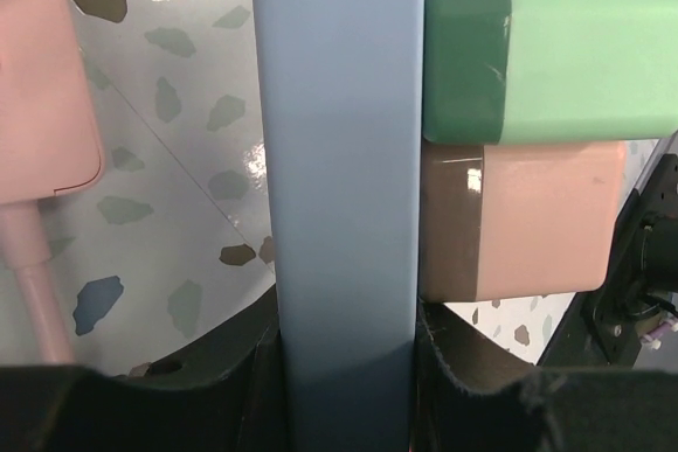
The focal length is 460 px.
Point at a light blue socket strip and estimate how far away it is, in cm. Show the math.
Pixel: (339, 147)
Edges: (269, 193), (417, 193)
Size in pixels = 417 − 269 = 148 px
True size ≈ 2.5 cm
Depth = focal length × true size / size in pixels = 460 × 2.5 / 148 = 7.8 cm
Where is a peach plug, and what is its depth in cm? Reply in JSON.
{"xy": [526, 217], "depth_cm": 9.6}
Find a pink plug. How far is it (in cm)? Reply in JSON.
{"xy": [35, 89], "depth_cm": 10.9}
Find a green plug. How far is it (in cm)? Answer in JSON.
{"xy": [561, 60], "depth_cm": 7.6}
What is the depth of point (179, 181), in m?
0.16
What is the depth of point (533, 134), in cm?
8.2
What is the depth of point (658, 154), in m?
0.43
